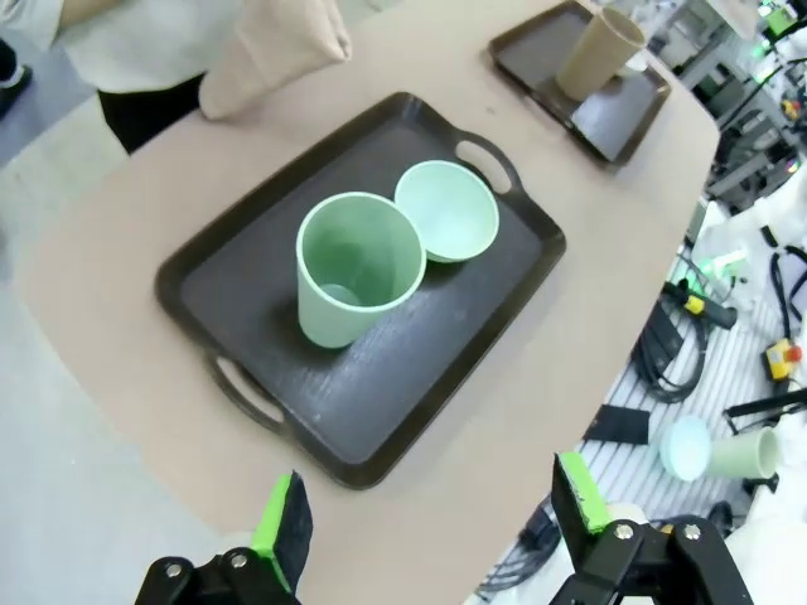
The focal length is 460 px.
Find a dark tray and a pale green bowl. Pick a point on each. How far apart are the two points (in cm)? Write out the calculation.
Dark tray: pixel (357, 403), depth ~ 43.0 cm
Pale green bowl: pixel (449, 204), depth ~ 48.6 cm
Gap across the image ~ 22.4 cm
Depth gap = 48.6 - 43.0 = 5.6 cm
Straight-line distance = sqrt(gap across the image**2 + depth gap**2) = sqrt(22.4**2 + 5.6**2) = 23.1 cm
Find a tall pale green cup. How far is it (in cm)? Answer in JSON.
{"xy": [359, 248], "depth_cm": 37.7}
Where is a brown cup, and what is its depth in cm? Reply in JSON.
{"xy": [612, 38], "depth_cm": 51.6}
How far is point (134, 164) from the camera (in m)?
0.43
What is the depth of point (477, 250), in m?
0.45
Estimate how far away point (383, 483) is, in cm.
41.8
